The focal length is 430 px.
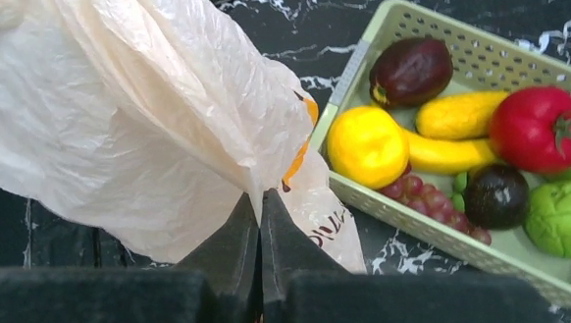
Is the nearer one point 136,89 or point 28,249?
point 136,89

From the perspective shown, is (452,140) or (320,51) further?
(320,51)

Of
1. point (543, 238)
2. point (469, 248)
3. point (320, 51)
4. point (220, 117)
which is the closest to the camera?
point (220, 117)

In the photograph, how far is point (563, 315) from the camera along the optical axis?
1.388 feet

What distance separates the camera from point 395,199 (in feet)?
1.358

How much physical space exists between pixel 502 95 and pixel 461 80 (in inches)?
2.09

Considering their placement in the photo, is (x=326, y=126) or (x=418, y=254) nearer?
(x=326, y=126)

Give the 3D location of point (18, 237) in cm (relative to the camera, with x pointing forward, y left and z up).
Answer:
(42.1, 27.3, -7.7)

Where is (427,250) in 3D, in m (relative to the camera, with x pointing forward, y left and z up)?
(0.438, -0.142, -0.089)

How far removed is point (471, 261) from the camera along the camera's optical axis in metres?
0.421

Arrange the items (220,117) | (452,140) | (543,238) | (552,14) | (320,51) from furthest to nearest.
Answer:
1. (552,14)
2. (320,51)
3. (452,140)
4. (543,238)
5. (220,117)

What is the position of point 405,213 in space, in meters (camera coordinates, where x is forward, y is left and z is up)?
(0.367, -0.101, -0.044)

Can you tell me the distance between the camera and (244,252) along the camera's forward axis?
0.090 metres

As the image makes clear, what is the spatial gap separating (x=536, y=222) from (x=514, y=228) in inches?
0.86

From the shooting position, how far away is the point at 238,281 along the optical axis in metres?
0.074

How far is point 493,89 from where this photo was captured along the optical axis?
48.1 cm

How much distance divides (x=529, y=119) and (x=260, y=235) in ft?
1.174

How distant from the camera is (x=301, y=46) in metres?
0.512

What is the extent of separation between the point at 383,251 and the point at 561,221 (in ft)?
0.521

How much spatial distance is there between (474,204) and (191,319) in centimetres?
41.4

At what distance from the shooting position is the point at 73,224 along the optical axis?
1.415 ft

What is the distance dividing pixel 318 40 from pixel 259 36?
72 mm

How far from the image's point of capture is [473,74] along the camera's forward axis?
475mm
